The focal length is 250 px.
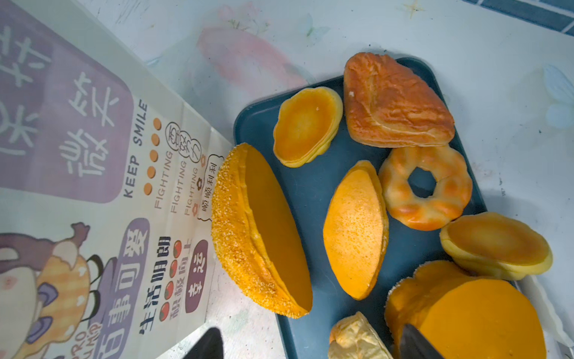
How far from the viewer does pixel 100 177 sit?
0.514 ft

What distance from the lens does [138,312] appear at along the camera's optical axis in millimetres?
195

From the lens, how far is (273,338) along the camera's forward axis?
29.6 centimetres

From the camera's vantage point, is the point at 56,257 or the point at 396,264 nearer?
the point at 56,257

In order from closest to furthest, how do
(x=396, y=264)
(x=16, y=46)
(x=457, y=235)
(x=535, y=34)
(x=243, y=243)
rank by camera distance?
(x=16, y=46)
(x=243, y=243)
(x=457, y=235)
(x=396, y=264)
(x=535, y=34)

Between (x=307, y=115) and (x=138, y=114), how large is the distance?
16.0 centimetres

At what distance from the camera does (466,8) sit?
358 mm

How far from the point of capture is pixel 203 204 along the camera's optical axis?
27.5cm

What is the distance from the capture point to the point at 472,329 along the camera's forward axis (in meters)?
0.194

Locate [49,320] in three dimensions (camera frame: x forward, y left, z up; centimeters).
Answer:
(13.4, 11.8, -6.6)

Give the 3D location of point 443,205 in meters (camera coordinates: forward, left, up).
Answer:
(0.273, -0.178, -0.028)

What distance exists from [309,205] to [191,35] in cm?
28.8

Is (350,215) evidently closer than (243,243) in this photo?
No

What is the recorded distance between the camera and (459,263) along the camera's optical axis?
0.253 meters

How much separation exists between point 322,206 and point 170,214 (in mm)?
169

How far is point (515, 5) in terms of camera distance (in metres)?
0.325

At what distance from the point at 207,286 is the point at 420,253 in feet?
0.836

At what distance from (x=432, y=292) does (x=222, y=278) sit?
0.234 m

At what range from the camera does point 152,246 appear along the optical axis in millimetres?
204

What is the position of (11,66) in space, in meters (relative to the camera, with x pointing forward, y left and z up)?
(0.117, 0.112, 0.043)

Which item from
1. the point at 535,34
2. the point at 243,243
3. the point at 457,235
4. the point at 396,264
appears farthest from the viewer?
the point at 535,34

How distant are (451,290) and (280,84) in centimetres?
30.0

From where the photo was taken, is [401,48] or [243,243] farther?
[401,48]
